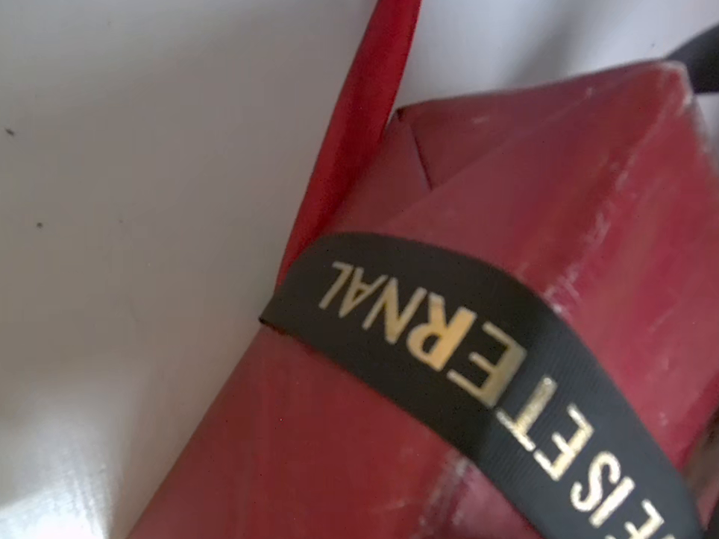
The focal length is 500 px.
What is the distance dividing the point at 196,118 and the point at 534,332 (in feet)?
0.284

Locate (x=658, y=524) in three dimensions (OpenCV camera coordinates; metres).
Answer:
(0.059, 0.048, 0.101)

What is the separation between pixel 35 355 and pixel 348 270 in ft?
0.237

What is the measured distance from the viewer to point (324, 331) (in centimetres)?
10.5

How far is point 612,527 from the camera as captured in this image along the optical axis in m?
0.095

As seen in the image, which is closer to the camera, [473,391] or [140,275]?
[473,391]

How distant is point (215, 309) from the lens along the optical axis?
126mm

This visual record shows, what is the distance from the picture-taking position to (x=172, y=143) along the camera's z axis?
11.6 cm

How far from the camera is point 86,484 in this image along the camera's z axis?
11.0 cm

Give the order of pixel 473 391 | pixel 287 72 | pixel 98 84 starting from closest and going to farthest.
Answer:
pixel 473 391
pixel 98 84
pixel 287 72

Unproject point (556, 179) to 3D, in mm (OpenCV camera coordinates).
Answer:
(36, -15, 103)

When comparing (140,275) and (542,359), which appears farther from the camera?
(140,275)

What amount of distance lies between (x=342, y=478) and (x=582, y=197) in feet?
0.212

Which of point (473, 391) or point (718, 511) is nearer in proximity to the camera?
point (473, 391)

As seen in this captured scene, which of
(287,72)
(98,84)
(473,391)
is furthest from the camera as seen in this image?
(287,72)

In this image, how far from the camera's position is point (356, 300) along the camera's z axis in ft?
0.344

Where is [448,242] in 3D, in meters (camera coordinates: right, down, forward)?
(0.017, -0.004, 0.104)

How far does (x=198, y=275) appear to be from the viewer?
12.2cm

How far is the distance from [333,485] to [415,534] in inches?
0.67

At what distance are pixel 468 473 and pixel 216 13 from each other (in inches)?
4.24

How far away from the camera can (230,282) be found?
0.128 meters

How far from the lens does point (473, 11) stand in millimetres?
166

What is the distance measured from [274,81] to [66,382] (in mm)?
85
